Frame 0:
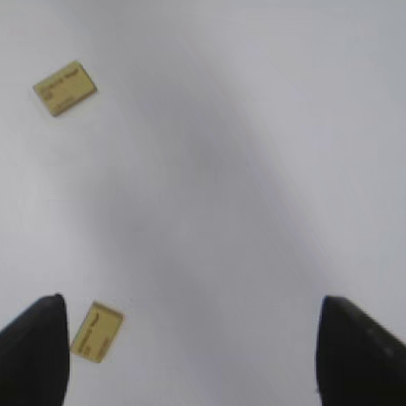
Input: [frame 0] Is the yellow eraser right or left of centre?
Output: Left.
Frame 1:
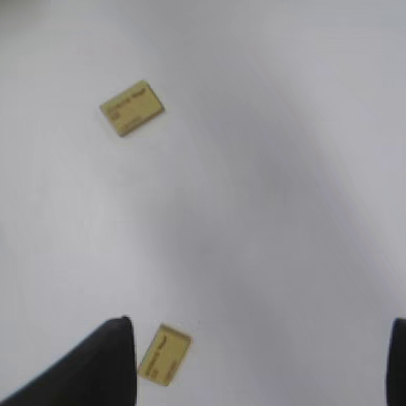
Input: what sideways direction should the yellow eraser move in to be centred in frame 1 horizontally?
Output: Right.
